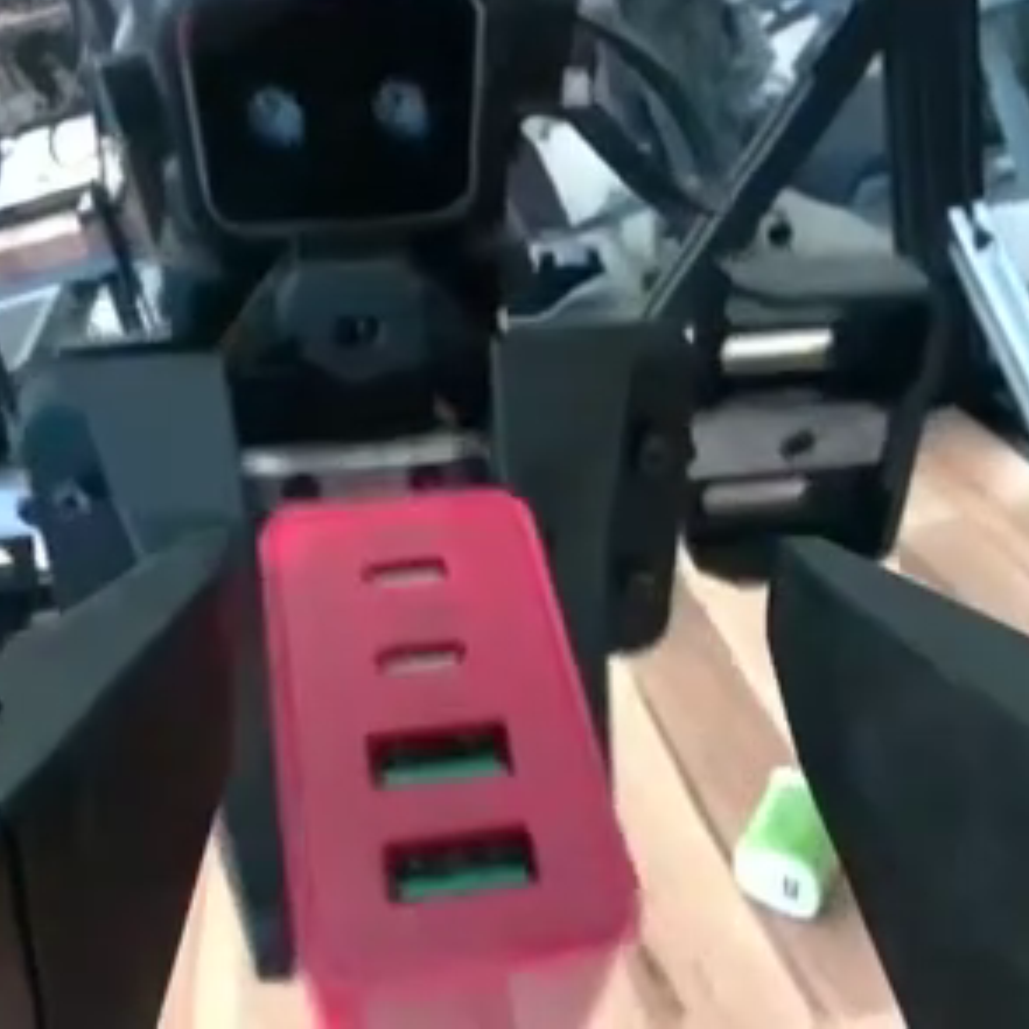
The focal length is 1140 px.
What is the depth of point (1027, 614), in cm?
48.1
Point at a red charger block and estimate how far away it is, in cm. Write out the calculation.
Position in the image: (460, 876)
Endpoints: (281, 779), (598, 751)
Size in the image = √((598 − 281)² + (779 − 751)²) = 318 px
True size ≈ 2.7 cm
Depth = focal length × true size / size in the image = 1140 × 2.7 / 318 = 9.7 cm
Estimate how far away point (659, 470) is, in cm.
16.7
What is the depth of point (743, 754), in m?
0.449
